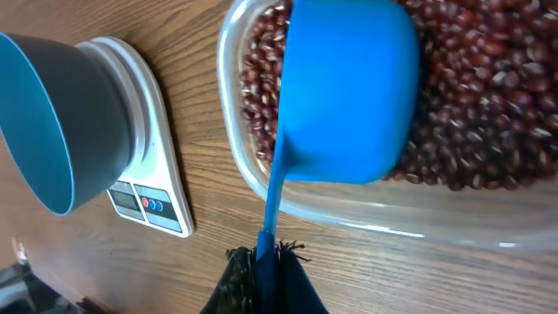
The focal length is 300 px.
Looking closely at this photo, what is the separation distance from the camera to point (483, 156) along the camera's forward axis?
4.99 inches

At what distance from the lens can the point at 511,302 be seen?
0.590 ft

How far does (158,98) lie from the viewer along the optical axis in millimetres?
288

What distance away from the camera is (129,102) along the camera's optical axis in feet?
0.890

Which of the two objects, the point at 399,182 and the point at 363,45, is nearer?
the point at 363,45

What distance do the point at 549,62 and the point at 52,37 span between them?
20.61 inches

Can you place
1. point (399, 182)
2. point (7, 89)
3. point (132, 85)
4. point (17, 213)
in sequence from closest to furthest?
point (399, 182) < point (132, 85) < point (7, 89) < point (17, 213)

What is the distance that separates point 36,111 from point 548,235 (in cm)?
42.7

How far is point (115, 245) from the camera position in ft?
1.596

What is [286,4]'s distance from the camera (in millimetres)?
133

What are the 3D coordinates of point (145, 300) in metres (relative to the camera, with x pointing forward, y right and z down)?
(0.483, -0.216, 0.232)

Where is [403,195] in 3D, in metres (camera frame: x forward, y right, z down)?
(0.138, 0.056, 0.017)

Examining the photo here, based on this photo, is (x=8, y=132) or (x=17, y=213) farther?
(x=17, y=213)

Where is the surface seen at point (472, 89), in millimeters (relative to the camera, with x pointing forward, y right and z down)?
(124, 80, -28)

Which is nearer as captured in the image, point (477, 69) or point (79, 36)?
point (477, 69)

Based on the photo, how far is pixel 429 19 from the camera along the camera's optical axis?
0.417 feet

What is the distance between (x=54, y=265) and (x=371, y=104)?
0.911 meters

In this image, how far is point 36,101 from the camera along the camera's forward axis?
32.1cm

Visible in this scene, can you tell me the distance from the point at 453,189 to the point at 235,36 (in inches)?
4.79

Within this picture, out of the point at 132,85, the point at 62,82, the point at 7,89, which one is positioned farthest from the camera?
the point at 7,89

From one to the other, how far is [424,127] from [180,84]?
0.225 metres

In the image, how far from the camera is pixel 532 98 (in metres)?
0.114

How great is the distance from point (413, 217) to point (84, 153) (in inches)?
9.25
